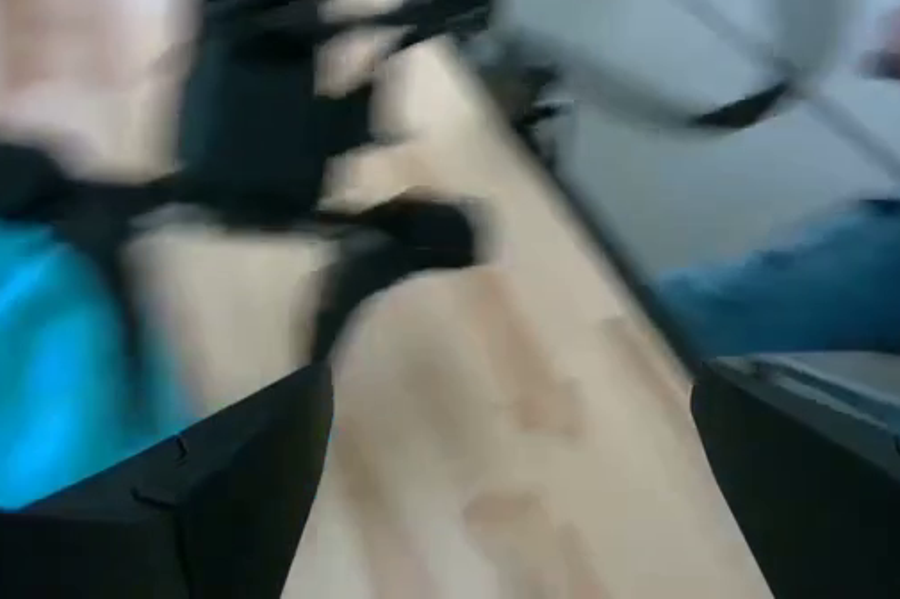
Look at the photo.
lateral correction for the teal cloth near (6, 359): left 21.4 cm
remaining TCP advance to the teal cloth: 12.9 cm
